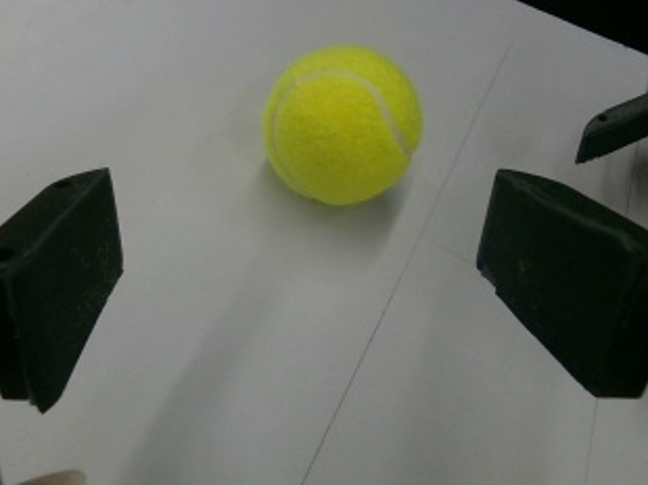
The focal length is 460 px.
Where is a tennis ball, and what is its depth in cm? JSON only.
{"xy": [343, 113], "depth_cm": 16.7}
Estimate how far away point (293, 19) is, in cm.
28.9
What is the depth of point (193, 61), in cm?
25.4
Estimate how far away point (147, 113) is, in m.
0.228
